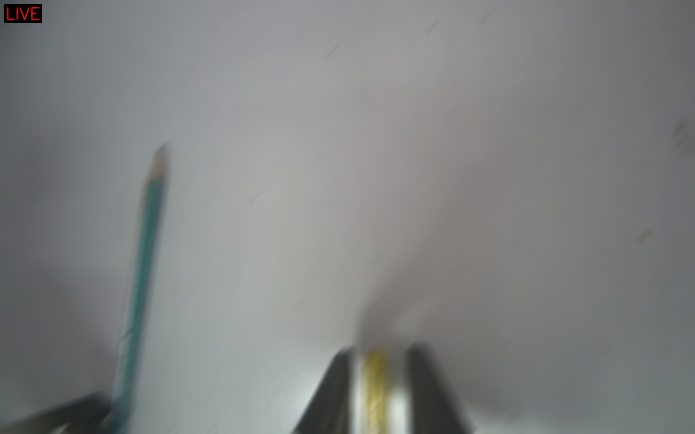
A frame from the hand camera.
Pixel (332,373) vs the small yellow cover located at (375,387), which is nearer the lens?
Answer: Pixel (332,373)
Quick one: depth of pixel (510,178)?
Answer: 9.1 cm
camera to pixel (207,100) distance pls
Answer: 12.5 cm
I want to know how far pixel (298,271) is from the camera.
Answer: 11.2 cm
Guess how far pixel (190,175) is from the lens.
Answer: 12.8 cm
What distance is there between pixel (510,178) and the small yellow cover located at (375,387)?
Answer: 9.5 cm
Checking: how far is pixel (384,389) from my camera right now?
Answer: 10.1 cm
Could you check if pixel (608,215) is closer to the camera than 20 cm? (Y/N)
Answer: Y
